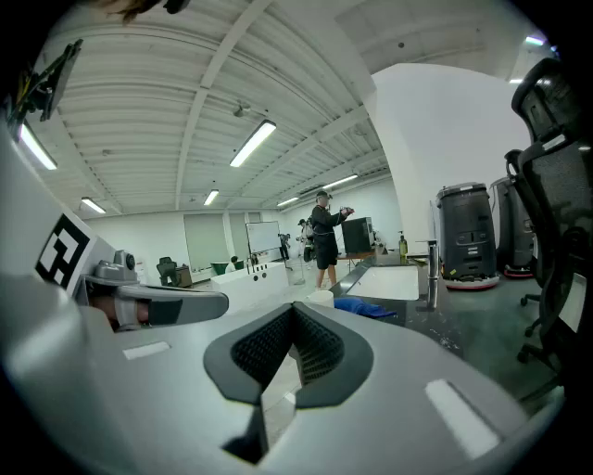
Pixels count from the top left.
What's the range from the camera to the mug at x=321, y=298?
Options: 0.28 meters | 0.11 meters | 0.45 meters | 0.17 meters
0.45 meters
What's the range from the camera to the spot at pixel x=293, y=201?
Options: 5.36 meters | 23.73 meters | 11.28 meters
5.36 meters
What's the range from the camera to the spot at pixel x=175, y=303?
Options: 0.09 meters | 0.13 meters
0.09 meters
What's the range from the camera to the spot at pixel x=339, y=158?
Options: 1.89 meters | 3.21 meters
3.21 meters
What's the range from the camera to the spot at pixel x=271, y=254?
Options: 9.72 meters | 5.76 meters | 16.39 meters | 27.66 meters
5.76 meters
